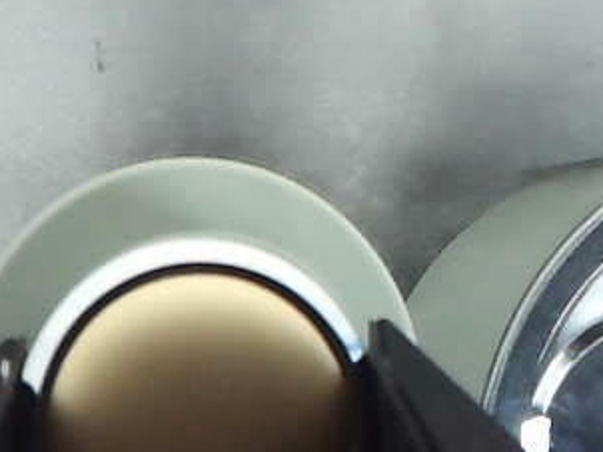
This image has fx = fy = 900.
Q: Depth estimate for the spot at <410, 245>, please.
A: 16.8 inches
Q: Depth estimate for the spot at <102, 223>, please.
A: 5.0 inches
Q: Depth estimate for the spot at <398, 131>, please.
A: 17.0 inches
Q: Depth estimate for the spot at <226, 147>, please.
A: 16.5 inches
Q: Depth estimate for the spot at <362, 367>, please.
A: 4.6 inches
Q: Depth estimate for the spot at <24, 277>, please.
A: 5.2 inches
